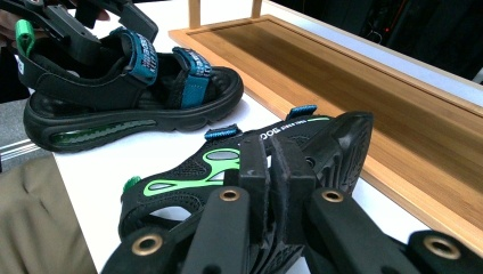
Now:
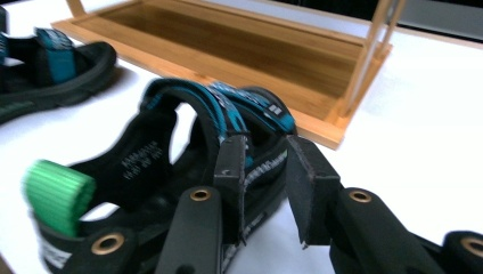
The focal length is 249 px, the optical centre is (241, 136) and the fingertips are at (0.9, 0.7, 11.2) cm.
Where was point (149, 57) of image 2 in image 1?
[267, 92]
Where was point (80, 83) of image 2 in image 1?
[203, 111]
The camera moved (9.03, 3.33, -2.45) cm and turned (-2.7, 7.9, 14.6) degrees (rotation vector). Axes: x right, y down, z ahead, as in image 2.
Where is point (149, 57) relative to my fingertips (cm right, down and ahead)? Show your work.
Same point in image 1: (267, 92)
Lens distortion: small
With the camera's turn undone = (267, 92) rotated by (2.7, -7.9, -14.6) degrees = (220, 79)
Disparity in x = 220 - 149 = 71 px
Pixels from centre = 220 - 241 = -21 px
Depth = (focal length * move right - pixels from centre * move ahead) / disparity = (249 * 9.03 - (-21) * (-2.45)) / 71 = (2248.47 - 51.45) / 71 = 2197.02 / 71 = 30.9 cm
Right of the camera = (x - centre x) * depth / focal length = (149 - 241) * 30.9 / 249 = -11.4 cm
Down from the camera = (y - centre y) * depth / focal length = (57 - 136) * 30.9 / 249 = -9.8 cm
Offset = (right, down, depth) - fingertips = (-11.4, -9.8, 30.9) - (0.9, 0.7, 11.2) = (-12.3, -10.5, 19.7) cm
Would the fingertips close on that exact spot? no
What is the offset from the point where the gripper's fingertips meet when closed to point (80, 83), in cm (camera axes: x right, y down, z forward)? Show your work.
Same point in image 1: (203, 111)
Lens distortion: small
With the camera's turn undone = (203, 111) rotated by (2.7, -7.9, -14.6) degrees = (160, 113)
Disparity in x = 160 - 80 = 80 px
Pixels from centre = 160 - 241 = -81 px
Depth = (focal length * move right - pixels from centre * move ahead) / disparity = (249 * 9.03 - (-81) * (-2.45)) / 80 = (2248.47 - 198.45) / 80 = 2050.02 / 80 = 25.6 cm
Right of the camera ≈ -16.7 cm
Down from the camera ≈ -5.5 cm
Offset = (right, down, depth) - fingertips = (-16.7, -5.5, 25.6) - (0.9, 0.7, 11.2) = (-17.6, -6.2, 14.4) cm
Would the fingertips close on that exact spot? no
